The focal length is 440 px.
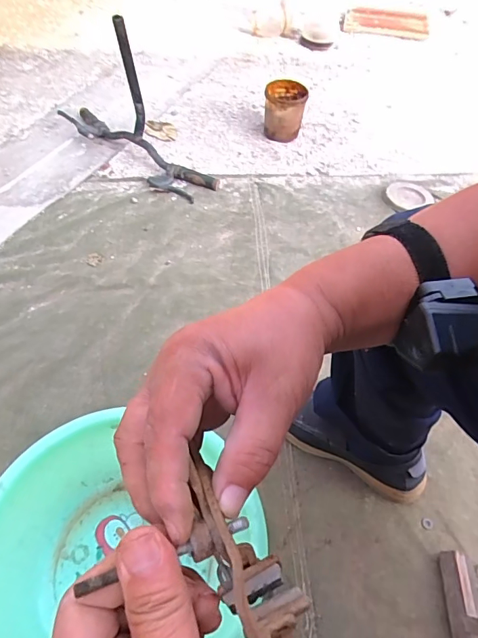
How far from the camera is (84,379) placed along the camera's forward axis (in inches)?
30.83

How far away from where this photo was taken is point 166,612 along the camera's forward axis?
16.6cm

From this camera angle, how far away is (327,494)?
0.693m

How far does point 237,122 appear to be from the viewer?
1.317 meters

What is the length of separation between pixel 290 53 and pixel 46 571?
64.74 inches

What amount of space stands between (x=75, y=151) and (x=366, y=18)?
4.199 ft

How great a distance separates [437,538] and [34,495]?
1.913ft

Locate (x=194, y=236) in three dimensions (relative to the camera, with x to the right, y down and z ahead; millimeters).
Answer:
(-102, -190, 1016)

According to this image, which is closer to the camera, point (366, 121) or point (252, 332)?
point (252, 332)

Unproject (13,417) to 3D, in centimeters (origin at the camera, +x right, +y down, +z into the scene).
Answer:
(-37.1, 16.2, 72.6)

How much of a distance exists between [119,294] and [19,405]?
0.280 m

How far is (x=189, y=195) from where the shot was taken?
1.104 meters

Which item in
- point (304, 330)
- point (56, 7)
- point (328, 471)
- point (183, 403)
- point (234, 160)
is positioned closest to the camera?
point (183, 403)

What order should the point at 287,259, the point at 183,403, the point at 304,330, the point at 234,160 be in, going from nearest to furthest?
the point at 183,403, the point at 304,330, the point at 287,259, the point at 234,160

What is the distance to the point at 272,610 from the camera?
9.67 inches

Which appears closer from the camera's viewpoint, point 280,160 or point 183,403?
point 183,403

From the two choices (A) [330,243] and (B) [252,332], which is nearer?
(B) [252,332]

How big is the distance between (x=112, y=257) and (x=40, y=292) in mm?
168

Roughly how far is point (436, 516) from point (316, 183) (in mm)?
824

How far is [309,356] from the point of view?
0.745 feet

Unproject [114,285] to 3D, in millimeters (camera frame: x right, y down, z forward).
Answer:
(-255, -68, 904)

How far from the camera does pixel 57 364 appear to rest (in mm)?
793

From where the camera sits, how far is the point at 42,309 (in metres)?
0.862
